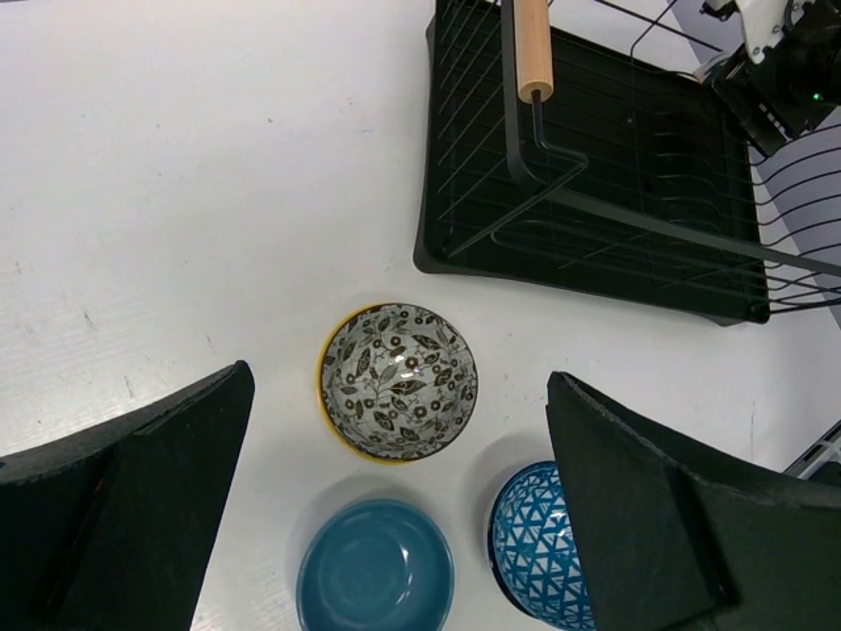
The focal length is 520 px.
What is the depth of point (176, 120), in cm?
43.2
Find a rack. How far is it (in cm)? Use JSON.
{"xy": [620, 187], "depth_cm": 55.3}
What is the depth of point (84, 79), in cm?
41.2
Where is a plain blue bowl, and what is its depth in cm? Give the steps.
Location: (377, 572)
Endpoints: (301, 565), (452, 565)
Size in pixels = 452 - 301 = 151 px
Physical size: about 11.2 cm
Depth = focal length * physical size / size in pixels = 520 * 11.2 / 151 = 38.6 cm
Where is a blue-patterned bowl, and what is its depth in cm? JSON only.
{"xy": [535, 565], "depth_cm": 40.6}
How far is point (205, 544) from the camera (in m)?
0.120
